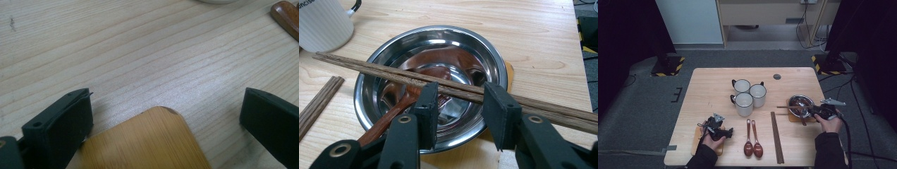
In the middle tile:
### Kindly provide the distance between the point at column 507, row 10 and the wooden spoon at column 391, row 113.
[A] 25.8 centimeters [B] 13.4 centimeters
[A]

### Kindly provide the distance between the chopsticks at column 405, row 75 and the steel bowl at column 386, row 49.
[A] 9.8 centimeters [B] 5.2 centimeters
[B]

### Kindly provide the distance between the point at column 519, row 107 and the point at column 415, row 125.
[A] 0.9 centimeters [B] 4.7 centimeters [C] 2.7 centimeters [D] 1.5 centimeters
[B]

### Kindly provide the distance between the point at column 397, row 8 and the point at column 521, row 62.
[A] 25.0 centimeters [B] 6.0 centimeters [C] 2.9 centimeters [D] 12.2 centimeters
[A]

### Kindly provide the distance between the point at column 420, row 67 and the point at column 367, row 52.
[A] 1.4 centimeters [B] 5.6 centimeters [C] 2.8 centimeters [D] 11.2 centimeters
[D]

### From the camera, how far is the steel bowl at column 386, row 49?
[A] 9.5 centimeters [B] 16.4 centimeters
[B]

